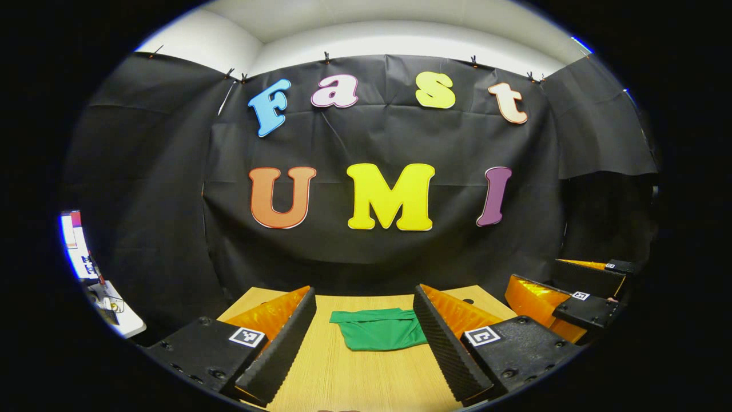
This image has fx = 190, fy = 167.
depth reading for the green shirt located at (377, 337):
0.424 m
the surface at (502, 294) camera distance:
0.646 m
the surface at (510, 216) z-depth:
0.638 m
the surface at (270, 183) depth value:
0.671 m
